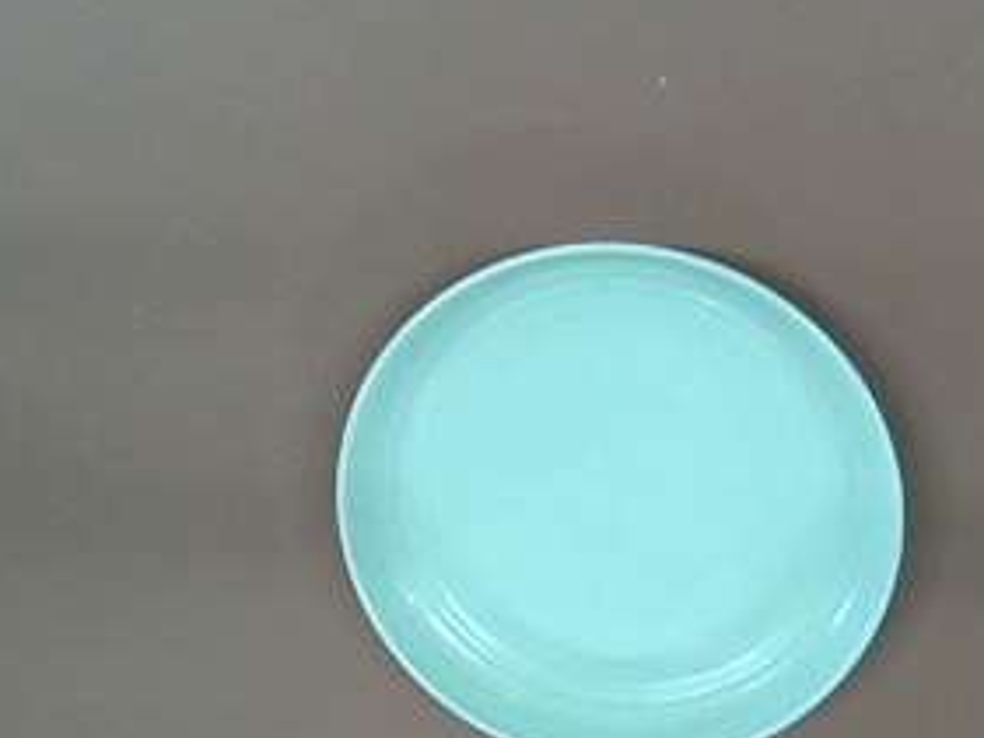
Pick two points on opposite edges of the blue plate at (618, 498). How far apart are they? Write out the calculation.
Physical span ≈ 19.7 cm
Edges: (337, 507), (901, 507)
Apparent span = 901 - 337 = 564 px
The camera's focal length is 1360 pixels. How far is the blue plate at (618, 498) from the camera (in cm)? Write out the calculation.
Depth = focal length × physical span / apparent span = 1360 × 19.7 / 564 = 47.5 cm
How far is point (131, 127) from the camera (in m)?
0.470
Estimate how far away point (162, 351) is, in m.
0.496
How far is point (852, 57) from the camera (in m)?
0.438
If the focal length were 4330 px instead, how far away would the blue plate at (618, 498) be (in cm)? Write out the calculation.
Depth = focal length × physical span / apparent span = 4330 × 19.7 / 564 = 151.2 cm
